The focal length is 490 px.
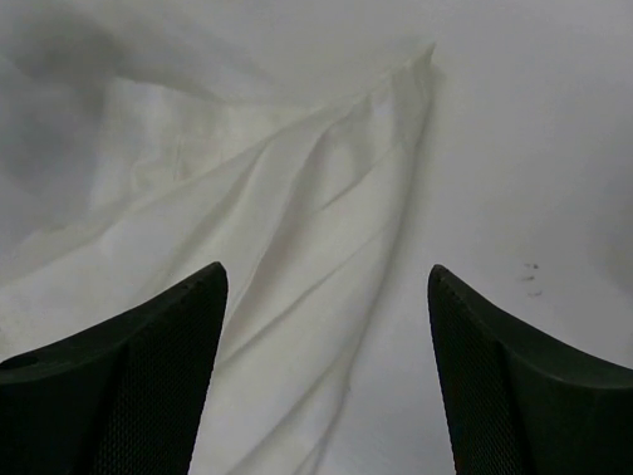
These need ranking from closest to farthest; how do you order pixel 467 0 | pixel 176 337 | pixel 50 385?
pixel 50 385 → pixel 176 337 → pixel 467 0

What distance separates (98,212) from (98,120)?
0.256 feet

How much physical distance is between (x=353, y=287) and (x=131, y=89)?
247mm

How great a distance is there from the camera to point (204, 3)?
0.422 metres

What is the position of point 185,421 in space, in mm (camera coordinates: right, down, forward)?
(-30, 42, 116)

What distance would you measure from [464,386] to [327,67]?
36.0 centimetres

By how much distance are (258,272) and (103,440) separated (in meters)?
0.320

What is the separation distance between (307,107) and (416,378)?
0.238 meters

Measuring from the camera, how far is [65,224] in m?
0.403

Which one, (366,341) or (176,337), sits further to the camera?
(366,341)

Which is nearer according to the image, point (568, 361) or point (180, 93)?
point (568, 361)

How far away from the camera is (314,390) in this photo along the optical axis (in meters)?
0.388

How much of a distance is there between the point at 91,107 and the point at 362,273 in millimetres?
263

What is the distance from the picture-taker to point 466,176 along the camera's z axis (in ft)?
1.329

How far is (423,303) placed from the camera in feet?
1.295

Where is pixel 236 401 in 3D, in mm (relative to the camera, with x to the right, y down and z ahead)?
(-61, 125, 387)

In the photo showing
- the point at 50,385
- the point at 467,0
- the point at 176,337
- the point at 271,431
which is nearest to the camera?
the point at 50,385

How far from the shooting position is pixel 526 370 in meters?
0.072

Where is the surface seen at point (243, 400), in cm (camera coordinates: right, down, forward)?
(-5.6, 12.4, 38.7)

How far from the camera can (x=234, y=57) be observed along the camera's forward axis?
1.367ft

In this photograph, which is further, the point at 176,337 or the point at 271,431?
the point at 271,431

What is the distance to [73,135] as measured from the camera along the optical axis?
1.346 ft

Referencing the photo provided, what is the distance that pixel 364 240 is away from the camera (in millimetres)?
400
